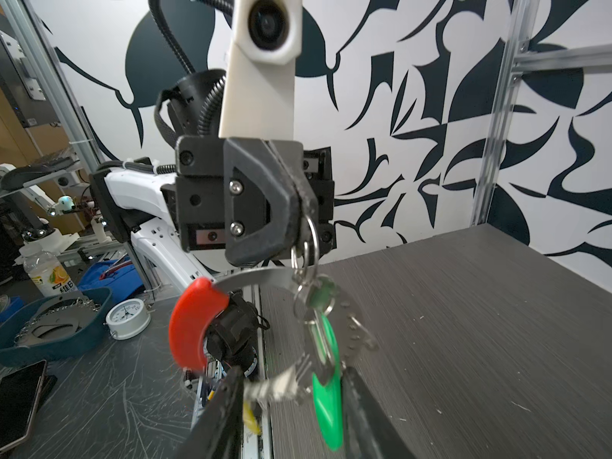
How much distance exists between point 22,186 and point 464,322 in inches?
38.07

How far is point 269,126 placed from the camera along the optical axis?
0.17 m

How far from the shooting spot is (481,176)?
2.658 ft

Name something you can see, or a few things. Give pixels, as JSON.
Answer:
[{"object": "green-tagged key", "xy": [326, 389]}, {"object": "small silver ring", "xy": [310, 238]}]

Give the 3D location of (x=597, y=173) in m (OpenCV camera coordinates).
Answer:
(0.605, -0.109, 0.572)

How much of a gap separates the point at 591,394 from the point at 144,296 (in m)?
0.92

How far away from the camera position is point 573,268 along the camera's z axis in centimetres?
64.3

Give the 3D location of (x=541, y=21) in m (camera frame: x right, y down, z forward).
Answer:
(0.528, -0.439, 0.617)

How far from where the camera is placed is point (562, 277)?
0.60 meters

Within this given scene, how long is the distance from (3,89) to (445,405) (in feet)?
2.93

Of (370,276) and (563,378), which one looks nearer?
(563,378)

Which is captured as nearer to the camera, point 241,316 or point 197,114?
point 197,114

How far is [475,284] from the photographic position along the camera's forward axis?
2.003 ft

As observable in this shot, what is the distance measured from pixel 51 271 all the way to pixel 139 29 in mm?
591

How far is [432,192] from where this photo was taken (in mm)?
809

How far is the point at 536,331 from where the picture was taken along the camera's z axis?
49.9 cm

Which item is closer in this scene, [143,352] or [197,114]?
[197,114]

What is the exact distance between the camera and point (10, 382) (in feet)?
1.54
